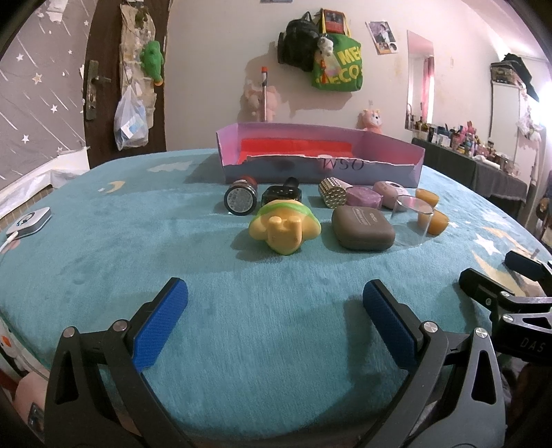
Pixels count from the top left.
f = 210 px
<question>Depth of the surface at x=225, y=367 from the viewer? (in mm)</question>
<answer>74 mm</answer>
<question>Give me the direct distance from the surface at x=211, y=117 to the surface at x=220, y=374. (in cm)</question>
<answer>144.0 cm</answer>
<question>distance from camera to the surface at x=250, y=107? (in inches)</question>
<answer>46.2 in</answer>
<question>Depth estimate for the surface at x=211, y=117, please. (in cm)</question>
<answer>124.2 cm</answer>
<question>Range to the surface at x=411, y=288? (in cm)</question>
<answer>11.4 cm</answer>
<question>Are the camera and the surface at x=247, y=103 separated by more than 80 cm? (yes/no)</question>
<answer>yes</answer>
